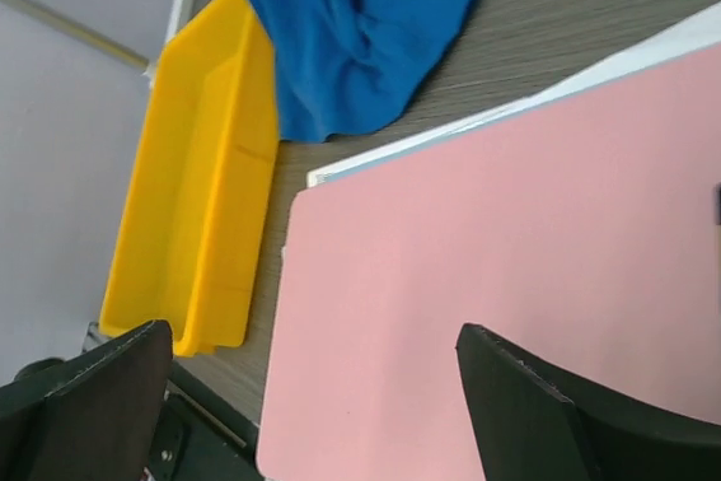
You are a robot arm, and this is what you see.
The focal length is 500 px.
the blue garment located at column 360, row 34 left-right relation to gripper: Right
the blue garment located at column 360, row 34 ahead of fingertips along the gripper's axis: 29.6 centimetres
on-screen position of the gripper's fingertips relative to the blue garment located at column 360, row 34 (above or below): Below
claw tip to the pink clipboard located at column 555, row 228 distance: 14.3 centimetres
